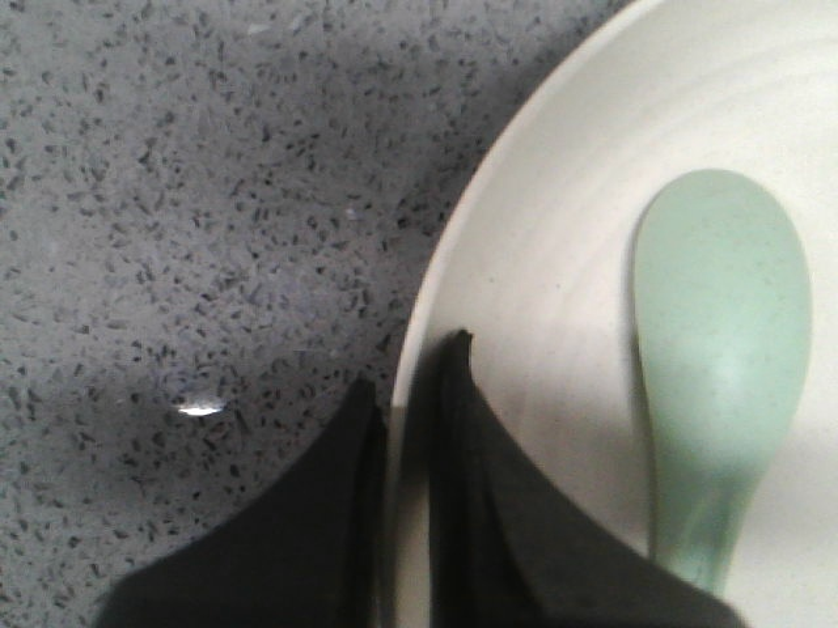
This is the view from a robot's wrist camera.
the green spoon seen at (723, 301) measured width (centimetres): 3.7
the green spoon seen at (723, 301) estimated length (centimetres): 9.5
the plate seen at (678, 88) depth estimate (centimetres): 13.8
